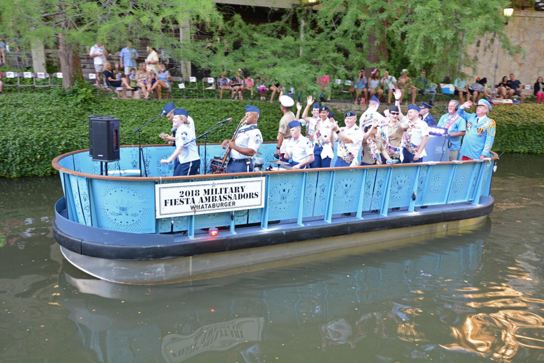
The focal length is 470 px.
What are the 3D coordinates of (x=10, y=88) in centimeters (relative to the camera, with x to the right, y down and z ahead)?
(-801, -285, 1452)

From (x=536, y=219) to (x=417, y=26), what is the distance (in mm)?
5553

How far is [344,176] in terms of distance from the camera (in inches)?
280

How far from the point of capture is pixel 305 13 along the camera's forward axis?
1634 cm

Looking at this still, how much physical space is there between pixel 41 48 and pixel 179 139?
975 centimetres

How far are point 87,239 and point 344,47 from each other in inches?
417

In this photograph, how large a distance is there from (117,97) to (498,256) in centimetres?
1178

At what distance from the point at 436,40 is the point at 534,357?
341 inches

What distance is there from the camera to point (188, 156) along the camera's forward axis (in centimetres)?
693

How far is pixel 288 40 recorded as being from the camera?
46.3ft

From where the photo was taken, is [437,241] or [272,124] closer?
[437,241]

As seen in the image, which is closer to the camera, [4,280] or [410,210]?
[4,280]

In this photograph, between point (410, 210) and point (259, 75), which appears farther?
point (259, 75)

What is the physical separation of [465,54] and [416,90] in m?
4.81

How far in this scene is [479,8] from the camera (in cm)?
1205

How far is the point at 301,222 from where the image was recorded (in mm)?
6898

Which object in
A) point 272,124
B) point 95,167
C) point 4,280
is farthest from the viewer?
point 272,124

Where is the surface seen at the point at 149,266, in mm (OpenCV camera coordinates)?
(-1557, 1080, 6004)

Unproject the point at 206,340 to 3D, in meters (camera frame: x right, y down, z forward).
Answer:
(-0.71, 1.72, 5.11)

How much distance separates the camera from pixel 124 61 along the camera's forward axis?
621 inches

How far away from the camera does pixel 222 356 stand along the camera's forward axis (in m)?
4.88

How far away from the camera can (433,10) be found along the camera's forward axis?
1181cm

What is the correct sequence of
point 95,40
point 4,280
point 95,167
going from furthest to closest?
point 95,40 → point 95,167 → point 4,280
